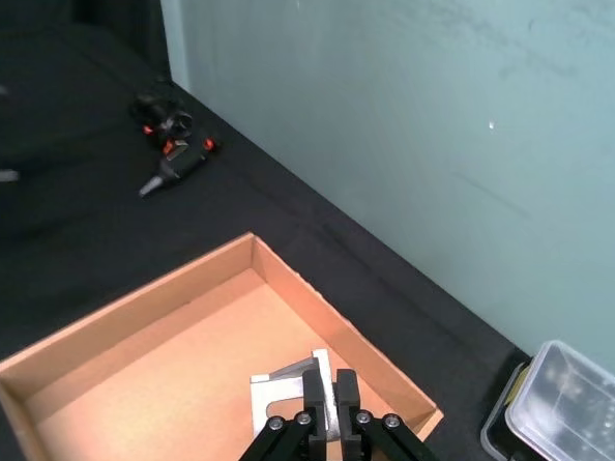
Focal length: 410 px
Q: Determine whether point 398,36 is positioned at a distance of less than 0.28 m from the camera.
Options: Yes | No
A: No
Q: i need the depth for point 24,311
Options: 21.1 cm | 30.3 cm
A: 30.3 cm
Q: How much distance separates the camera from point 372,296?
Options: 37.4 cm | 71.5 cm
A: 37.4 cm
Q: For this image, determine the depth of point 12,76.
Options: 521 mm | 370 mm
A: 521 mm
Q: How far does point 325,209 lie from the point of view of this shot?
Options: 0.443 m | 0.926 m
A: 0.443 m
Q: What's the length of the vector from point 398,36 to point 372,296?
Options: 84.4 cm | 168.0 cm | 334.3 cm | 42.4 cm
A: 42.4 cm
